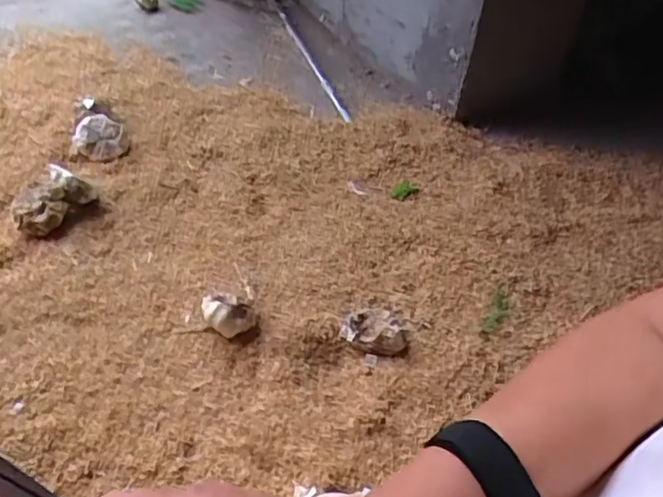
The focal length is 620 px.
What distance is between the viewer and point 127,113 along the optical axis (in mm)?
1022

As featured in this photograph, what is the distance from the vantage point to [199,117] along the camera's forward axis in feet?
3.45

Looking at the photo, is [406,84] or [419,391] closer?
[419,391]

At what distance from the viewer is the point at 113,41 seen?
1201mm

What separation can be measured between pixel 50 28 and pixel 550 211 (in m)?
1.02

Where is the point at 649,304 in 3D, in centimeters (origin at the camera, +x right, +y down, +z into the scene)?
(18.2, 3.2, 35.3)

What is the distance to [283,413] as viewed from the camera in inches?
27.82

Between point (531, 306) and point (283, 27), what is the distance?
77.9 cm

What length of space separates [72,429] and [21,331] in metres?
0.16

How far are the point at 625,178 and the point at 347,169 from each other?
0.52 metres

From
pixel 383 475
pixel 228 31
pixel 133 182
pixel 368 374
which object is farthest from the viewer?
pixel 228 31

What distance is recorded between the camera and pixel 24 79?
3.470 feet

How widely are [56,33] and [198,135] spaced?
45.3 cm

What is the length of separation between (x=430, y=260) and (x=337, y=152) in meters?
0.27

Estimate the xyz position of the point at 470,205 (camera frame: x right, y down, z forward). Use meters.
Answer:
(0.226, -0.070, 1.007)

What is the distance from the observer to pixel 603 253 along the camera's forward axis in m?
0.97

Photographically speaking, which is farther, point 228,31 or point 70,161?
point 228,31

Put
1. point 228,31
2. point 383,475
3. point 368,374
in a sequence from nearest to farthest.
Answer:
point 383,475, point 368,374, point 228,31

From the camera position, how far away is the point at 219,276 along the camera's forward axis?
84.0cm

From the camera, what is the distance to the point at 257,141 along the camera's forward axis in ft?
3.36

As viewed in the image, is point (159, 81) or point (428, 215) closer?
point (428, 215)

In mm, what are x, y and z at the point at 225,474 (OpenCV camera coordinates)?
(-113, 242, 659)

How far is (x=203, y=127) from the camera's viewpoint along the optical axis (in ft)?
3.41
